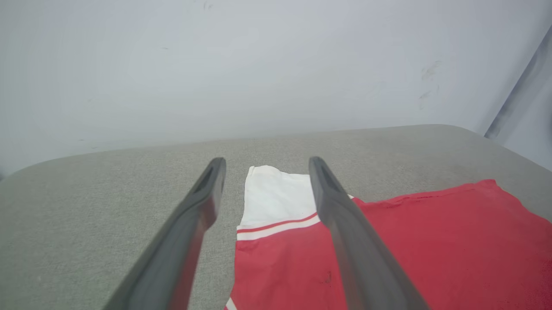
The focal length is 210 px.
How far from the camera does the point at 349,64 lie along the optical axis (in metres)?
0.631

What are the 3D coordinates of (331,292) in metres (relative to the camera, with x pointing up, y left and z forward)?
(-0.146, -0.055, 0.205)

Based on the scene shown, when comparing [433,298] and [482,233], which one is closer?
[433,298]

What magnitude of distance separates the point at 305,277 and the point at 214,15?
545mm

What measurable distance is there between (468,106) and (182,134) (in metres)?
1.104

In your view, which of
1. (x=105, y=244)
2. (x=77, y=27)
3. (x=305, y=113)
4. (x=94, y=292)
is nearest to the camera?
(x=94, y=292)

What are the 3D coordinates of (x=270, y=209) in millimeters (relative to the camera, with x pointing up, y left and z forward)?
(-84, 8, 283)

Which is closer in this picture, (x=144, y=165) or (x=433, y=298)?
(x=433, y=298)

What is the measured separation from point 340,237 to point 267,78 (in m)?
0.569

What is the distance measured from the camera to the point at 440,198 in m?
0.320

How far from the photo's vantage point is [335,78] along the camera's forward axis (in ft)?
2.111

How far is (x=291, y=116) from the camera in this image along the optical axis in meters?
0.673

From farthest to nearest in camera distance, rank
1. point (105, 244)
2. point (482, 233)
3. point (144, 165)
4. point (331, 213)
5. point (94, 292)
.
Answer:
point (144, 165) → point (482, 233) → point (105, 244) → point (94, 292) → point (331, 213)

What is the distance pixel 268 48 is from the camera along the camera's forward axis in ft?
1.810

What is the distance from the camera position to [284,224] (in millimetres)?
265

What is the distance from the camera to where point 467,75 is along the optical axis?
2.502ft

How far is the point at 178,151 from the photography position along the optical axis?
0.413 metres

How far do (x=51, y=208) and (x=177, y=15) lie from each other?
43.8cm

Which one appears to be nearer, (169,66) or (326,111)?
(169,66)

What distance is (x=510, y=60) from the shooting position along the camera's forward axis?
767 millimetres

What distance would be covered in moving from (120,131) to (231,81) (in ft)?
1.120

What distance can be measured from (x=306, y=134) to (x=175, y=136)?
1.274ft

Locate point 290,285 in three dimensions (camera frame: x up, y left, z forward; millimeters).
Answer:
(-138, -14, 206)
